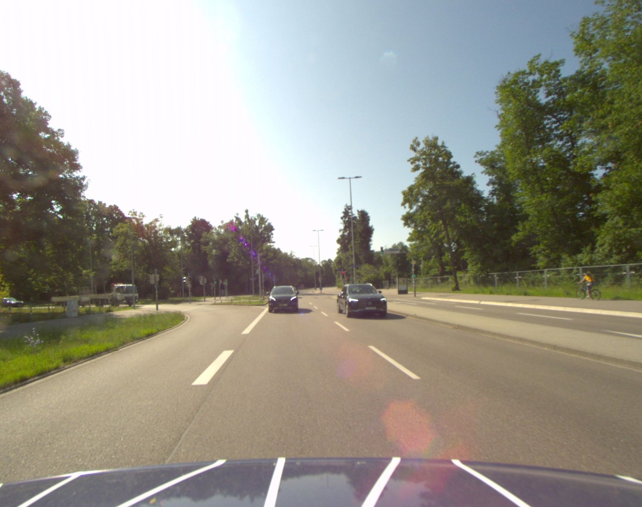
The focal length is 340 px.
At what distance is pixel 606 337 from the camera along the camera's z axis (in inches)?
411

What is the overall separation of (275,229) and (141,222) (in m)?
27.3

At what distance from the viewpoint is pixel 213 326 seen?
14.7 metres

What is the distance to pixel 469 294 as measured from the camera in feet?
121

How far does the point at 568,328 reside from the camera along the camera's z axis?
483 inches

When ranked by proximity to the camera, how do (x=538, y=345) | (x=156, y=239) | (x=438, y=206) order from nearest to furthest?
1. (x=538, y=345)
2. (x=438, y=206)
3. (x=156, y=239)

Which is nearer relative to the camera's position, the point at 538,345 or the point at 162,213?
the point at 538,345

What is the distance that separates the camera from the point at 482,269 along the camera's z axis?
4555cm

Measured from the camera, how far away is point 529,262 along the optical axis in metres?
38.5

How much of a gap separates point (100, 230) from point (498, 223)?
6716cm

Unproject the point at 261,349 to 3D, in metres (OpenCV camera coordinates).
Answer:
(-1.65, 2.56, 8.69)

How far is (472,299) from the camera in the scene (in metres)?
29.7

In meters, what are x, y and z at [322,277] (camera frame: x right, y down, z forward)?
(-0.29, 4.97, 66.38)

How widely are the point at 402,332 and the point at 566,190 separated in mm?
30626

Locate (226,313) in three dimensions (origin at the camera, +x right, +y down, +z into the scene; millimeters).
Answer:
(-6500, 4075, 21928)

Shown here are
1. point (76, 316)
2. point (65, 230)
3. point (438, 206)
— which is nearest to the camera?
point (76, 316)

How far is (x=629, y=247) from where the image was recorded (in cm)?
2691

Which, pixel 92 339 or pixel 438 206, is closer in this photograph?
pixel 92 339

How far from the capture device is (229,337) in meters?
11.1

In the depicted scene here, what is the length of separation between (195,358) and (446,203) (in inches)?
1649

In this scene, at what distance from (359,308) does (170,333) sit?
8826 mm

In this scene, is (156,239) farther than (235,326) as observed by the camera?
Yes

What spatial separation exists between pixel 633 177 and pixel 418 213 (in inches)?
948
